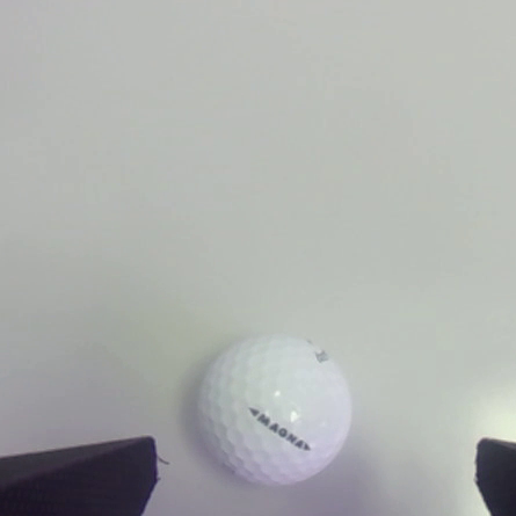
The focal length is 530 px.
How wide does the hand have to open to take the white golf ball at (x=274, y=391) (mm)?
I'd estimate 41mm.
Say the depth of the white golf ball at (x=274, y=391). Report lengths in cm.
I'd estimate 13.4cm.
